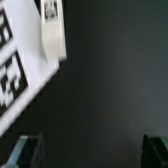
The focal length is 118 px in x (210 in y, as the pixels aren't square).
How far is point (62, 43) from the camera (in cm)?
18.1
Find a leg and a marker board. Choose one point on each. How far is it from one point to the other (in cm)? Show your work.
Leg: at (52, 30), depth ~ 17.6 cm
Marker board: at (15, 71), depth ~ 19.4 cm
Difference in the image plane ~ 7.4 cm
Depth difference = 19.4 - 17.6 = 1.8 cm
Distance = sqrt(difference in the image plane**2 + depth difference**2) = sqrt(7.4**2 + 1.8**2) = 7.6 cm
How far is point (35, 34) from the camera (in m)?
0.210
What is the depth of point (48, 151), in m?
0.165
